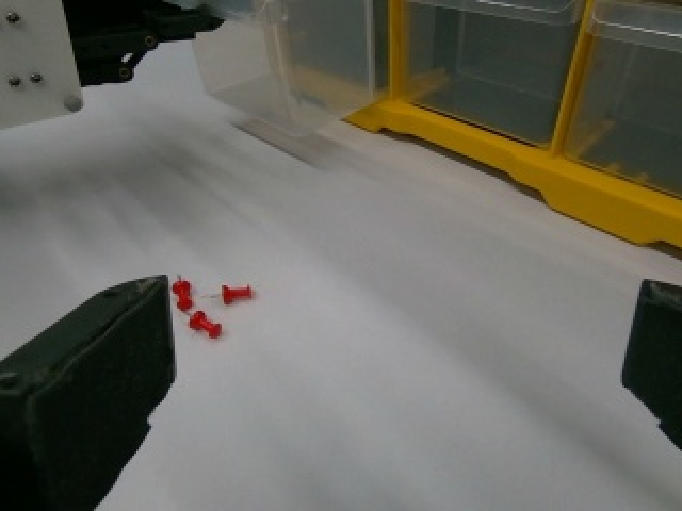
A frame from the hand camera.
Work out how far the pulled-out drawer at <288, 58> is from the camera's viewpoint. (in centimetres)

26 centimetres.

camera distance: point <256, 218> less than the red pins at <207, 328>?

No.

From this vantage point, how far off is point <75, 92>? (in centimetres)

19 centimetres.

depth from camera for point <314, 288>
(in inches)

9 inches.

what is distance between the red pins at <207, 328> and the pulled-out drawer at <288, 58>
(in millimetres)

157 millimetres.

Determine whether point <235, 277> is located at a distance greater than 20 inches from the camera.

No.

